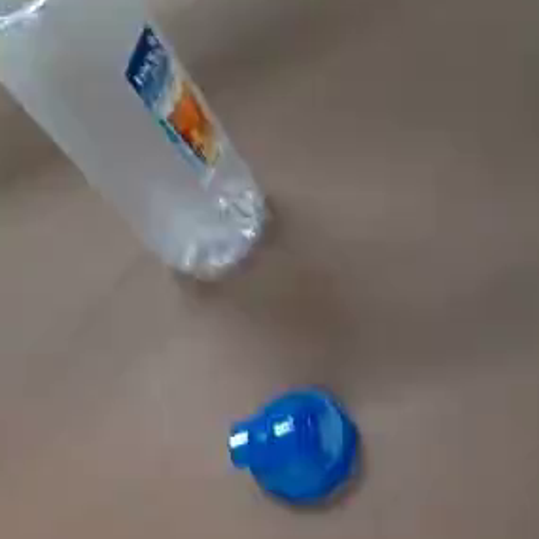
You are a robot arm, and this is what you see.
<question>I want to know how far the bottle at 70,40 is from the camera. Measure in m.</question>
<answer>The bottle at 70,40 has a depth from the camera of 0.373 m.</answer>
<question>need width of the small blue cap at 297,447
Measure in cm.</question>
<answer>To grasp the small blue cap at 297,447, the gripper must open about 6.2 cm.</answer>
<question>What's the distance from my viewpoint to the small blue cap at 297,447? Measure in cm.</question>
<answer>Seen from the camera, the small blue cap at 297,447 lies at a depth of 39.9 cm.</answer>
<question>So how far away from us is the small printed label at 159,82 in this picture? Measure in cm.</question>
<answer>The camera sees the small printed label at 159,82 at a depth of 41.2 cm.</answer>
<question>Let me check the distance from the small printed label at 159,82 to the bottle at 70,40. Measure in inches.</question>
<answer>The vector from the small printed label at 159,82 to the bottle at 70,40 has a length of 2.4 in.</answer>
